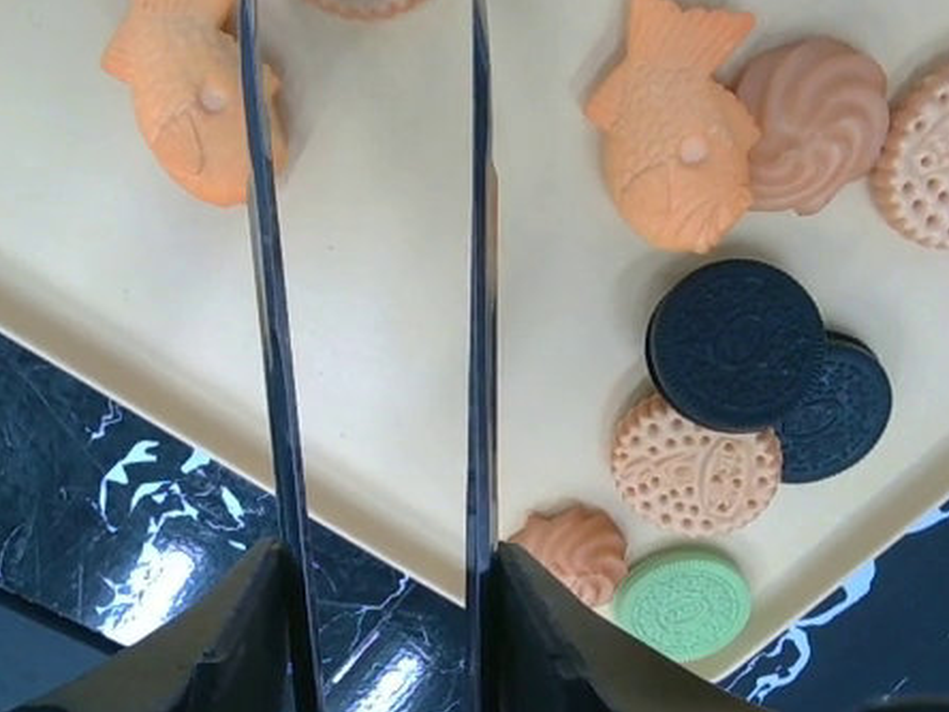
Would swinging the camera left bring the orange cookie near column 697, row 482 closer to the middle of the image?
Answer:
No
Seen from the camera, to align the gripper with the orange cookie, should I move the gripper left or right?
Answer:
Right
